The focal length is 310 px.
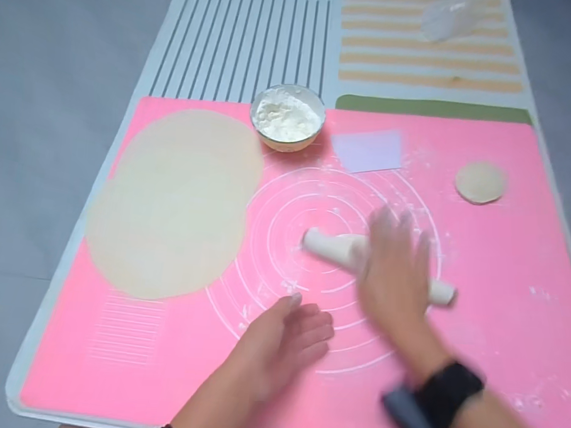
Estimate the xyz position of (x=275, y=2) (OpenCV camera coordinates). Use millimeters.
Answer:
(-23, -475, 708)

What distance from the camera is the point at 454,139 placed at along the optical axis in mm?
514

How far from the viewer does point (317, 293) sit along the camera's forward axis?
1.425ft

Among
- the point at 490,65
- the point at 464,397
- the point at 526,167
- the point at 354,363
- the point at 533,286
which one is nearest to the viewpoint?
the point at 464,397

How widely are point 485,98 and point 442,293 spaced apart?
40.2 cm

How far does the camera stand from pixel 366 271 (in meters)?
0.399

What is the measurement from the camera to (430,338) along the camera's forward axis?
0.344 metres

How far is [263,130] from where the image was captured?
0.501 meters

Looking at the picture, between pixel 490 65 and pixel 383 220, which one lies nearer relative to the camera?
pixel 383 220

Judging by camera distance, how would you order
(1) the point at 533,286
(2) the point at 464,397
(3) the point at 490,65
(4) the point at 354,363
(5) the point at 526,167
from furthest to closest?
(3) the point at 490,65 → (5) the point at 526,167 → (1) the point at 533,286 → (4) the point at 354,363 → (2) the point at 464,397

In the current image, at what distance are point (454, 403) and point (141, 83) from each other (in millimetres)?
696

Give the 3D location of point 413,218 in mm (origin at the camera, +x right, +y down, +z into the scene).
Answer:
(195, 7, 482)

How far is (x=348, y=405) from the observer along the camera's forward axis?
0.374 m

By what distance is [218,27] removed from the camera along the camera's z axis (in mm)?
672

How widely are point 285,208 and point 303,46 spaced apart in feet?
1.220

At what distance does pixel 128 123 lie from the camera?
564 millimetres

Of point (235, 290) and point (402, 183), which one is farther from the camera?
point (402, 183)

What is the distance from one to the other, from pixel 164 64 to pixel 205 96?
0.118 meters

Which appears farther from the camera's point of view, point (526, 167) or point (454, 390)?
point (526, 167)

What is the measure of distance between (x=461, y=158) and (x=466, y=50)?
0.262 meters

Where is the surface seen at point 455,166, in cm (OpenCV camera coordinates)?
(27.3, -7.7, 50.6)

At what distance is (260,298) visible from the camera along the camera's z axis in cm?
43.4

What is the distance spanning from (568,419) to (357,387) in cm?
24.7
